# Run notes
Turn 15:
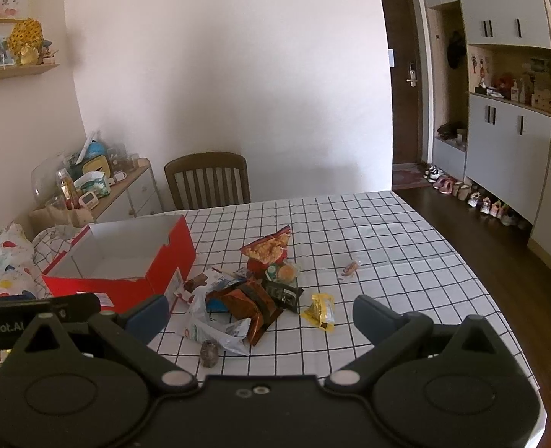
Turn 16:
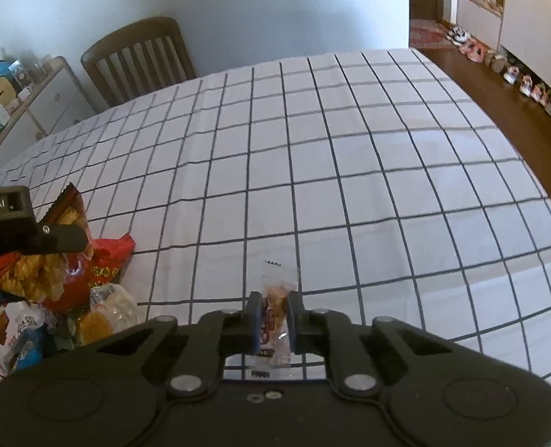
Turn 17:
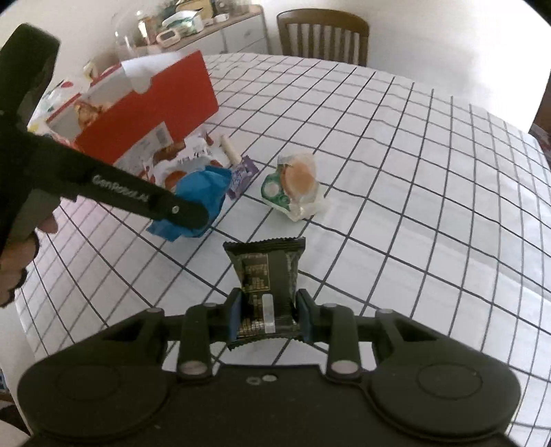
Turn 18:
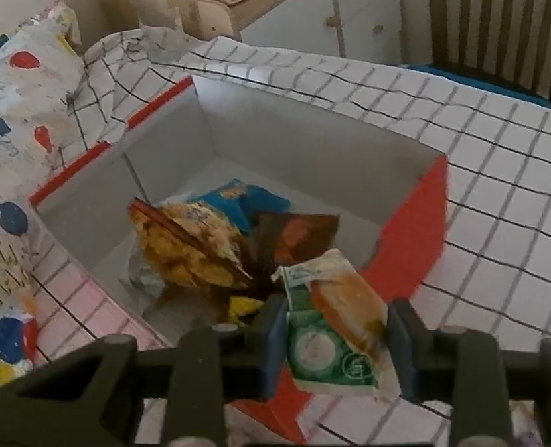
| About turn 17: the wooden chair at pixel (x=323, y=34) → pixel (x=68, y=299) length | 1178 mm. |
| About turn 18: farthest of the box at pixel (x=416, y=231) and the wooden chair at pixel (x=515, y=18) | The wooden chair. |
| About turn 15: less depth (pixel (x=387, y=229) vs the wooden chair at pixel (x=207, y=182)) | Pixel (x=387, y=229). |
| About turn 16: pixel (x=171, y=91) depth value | 379 mm. |
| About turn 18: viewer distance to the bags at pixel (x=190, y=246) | 345 mm. |
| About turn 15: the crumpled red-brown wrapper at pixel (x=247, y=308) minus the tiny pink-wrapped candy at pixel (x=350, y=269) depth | -109 mm. |
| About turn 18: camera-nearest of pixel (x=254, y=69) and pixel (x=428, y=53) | Pixel (x=254, y=69). |
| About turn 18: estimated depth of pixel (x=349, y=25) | 980 mm. |
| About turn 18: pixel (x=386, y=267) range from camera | 306 mm. |
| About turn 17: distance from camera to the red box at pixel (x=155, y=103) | 266 mm. |
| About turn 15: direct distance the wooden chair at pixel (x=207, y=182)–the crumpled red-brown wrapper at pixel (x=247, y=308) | 1089 mm. |
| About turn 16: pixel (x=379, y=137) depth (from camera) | 250 mm. |
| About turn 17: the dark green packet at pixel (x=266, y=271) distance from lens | 141 mm. |
